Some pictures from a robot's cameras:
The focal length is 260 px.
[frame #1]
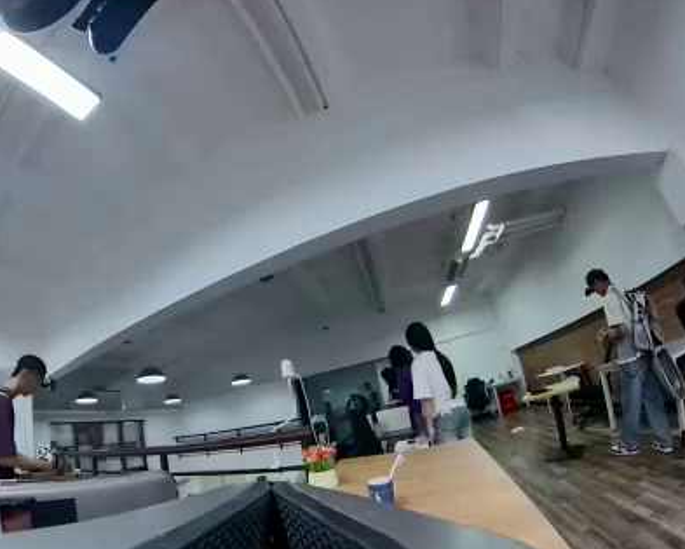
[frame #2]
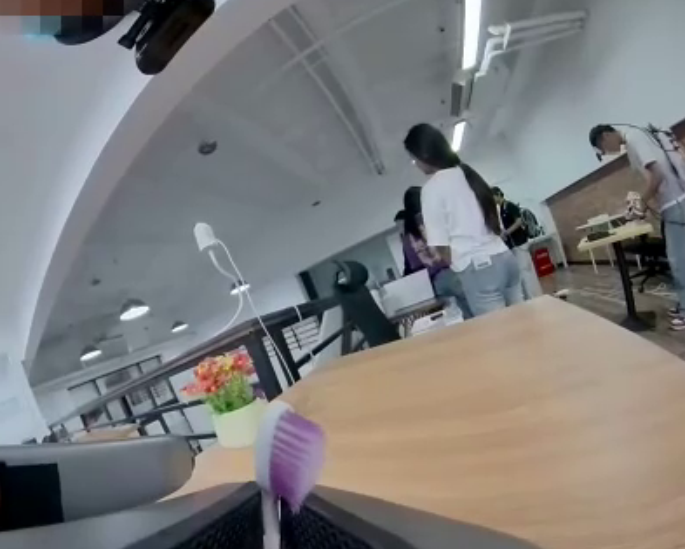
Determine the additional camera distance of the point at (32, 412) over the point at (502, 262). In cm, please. 56
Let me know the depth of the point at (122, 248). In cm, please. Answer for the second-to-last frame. 237
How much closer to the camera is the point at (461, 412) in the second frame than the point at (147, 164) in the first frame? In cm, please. 174
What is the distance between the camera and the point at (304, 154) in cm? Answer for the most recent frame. 414
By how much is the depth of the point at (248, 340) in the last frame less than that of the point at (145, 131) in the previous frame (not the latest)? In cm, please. 99
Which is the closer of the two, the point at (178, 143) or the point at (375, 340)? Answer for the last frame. point at (375, 340)
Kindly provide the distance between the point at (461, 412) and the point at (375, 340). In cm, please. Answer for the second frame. 100
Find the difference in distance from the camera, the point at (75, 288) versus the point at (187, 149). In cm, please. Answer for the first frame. 32
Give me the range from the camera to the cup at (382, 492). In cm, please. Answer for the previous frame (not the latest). 59
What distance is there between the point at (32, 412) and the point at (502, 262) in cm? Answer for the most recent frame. 548
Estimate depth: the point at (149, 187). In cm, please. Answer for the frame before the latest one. 223
